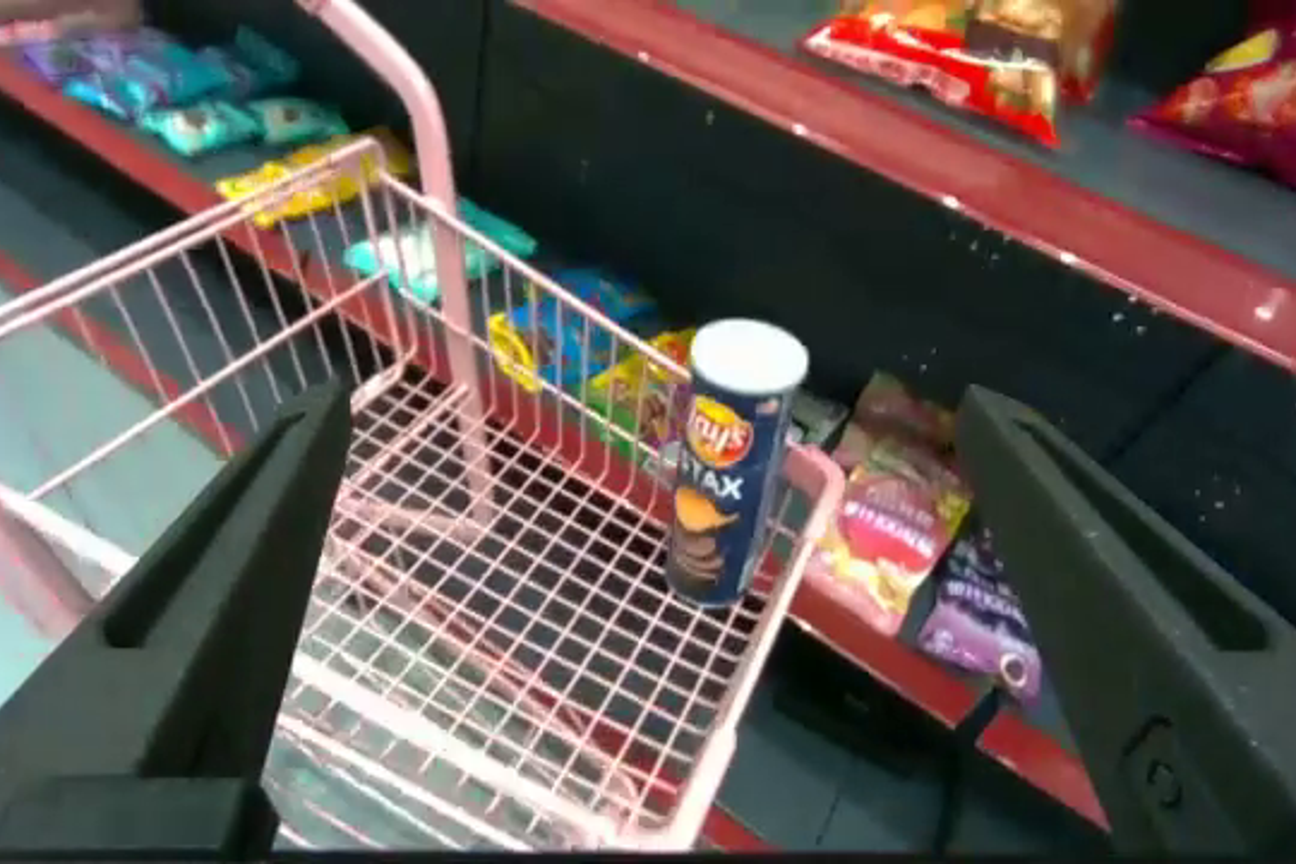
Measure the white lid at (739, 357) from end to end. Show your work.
Real size ≈ 6.8 cm
Edge pixels: (692, 357), (807, 357)
Size in pixels = 807 − 692 = 115 px
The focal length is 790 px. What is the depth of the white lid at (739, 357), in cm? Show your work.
Distance from the camera = focal length × real size / size in pixels = 790 × 6.8 / 115 = 46.7 cm
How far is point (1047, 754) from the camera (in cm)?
67.9
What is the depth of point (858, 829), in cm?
100.2
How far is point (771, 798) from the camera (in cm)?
100.8
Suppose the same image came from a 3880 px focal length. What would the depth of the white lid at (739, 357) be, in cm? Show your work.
Distance from the camera = focal length × real size / size in pixels = 3880 × 6.8 / 115 = 229.4 cm
